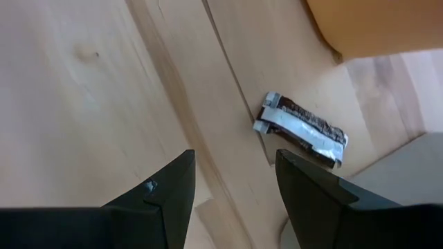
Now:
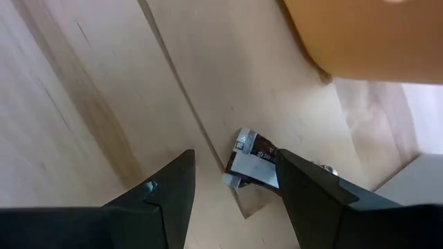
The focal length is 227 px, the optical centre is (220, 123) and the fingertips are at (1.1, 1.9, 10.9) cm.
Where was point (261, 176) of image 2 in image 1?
[285, 124]
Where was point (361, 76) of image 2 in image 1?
[365, 52]
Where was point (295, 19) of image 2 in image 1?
[312, 6]
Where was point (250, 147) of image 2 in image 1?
[276, 104]
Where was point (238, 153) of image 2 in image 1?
[266, 108]
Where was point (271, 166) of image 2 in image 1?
[293, 118]
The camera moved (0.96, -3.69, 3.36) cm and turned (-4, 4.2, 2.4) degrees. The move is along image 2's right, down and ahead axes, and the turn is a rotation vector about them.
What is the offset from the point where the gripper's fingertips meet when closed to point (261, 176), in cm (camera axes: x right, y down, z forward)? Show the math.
Match in image 1: (285, 124)
Lens distortion: small
Without the rotation = (285, 124) rotated by (4, -4.2, -2.4) degrees = (267, 106)
Disparity in y = 106 - 176 = -70 px
Pixels from centre = 106 - 123 = -17 px
Depth = (focal length * move down - pixels from centre * move ahead) / disparity = (227 * (-3.69) - (-17) * 3.36) / (-70) = (-837.63 - (-57.12)) / (-70) = -780.51 / (-70) = 11.2 cm
Right of the camera = (x - centre x) * depth / focal length = (261 - 220) * 11.2 / 227 = 2.0 cm
Down from the camera = (y - centre y) * depth / focal length = (176 - 123) * 11.2 / 227 = 2.6 cm
Offset = (right, down, depth) - fingertips = (2.0, 2.6, 11.2) - (1.1, 1.9, 10.9) = (0.9, 0.7, 0.3) cm
Is that point where the fingertips would close? yes
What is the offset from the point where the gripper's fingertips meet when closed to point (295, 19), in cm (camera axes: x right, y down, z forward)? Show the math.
Match in image 1: (312, 6)
Lens distortion: small
Without the rotation = (312, 6) rotated by (4, -4.2, -2.4) degrees = (291, -15)
Disparity in y = -15 - 19 = -34 px
Pixels from centre = -15 - 123 = -138 px
Depth = (focal length * move down - pixels from centre * move ahead) / disparity = (227 * (-3.69) - (-138) * 3.36) / (-34) = (-837.63 - (-463.68)) / (-34) = -373.95 / (-34) = 11.0 cm
Right of the camera = (x - centre x) * depth / focal length = (295 - 220) * 11.0 / 227 = 3.6 cm
Down from the camera = (y - centre y) * depth / focal length = (19 - 123) * 11.0 / 227 = -5.0 cm
Offset = (right, down, depth) - fingertips = (3.6, -5.0, 11.0) - (1.1, 1.9, 10.9) = (2.5, -6.9, 0.1) cm
Is that point where the fingertips would close? no
